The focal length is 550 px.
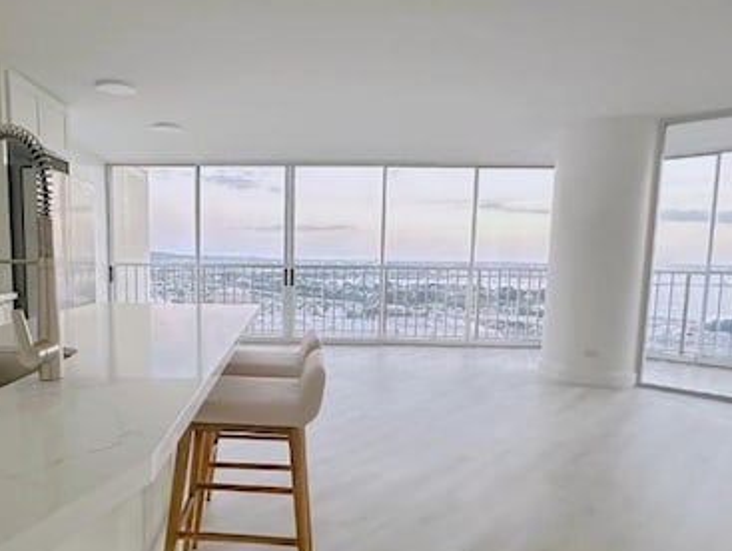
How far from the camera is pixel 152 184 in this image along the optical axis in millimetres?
6583

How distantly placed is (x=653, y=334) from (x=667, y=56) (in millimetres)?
3997

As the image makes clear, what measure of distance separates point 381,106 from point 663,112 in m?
2.15

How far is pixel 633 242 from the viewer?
493cm

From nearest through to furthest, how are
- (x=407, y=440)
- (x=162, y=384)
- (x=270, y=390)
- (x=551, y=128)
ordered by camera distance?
(x=162, y=384)
(x=270, y=390)
(x=407, y=440)
(x=551, y=128)

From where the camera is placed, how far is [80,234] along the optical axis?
4320mm

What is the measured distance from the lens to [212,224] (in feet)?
21.4

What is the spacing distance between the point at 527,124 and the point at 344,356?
2.79 m

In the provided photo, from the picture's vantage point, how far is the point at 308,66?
3410mm

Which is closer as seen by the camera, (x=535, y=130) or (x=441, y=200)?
(x=535, y=130)

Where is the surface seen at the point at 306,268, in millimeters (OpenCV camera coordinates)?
(-783, -70, 6732)

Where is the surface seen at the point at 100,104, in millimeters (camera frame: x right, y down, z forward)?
(-2071, -1319, 4069)

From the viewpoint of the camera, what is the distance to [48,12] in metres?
2.50

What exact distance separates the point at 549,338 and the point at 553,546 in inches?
125

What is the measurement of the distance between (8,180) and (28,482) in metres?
3.42

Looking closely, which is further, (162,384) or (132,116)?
(132,116)

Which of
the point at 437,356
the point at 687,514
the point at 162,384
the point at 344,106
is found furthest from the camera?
the point at 437,356

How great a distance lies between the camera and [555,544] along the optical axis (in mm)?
2288

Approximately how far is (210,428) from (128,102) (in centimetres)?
332

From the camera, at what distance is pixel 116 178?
6.49 meters

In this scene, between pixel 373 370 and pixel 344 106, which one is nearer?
pixel 344 106

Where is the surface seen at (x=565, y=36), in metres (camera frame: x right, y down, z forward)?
(0.97, -1.20, 3.12)

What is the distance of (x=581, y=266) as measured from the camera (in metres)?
5.06
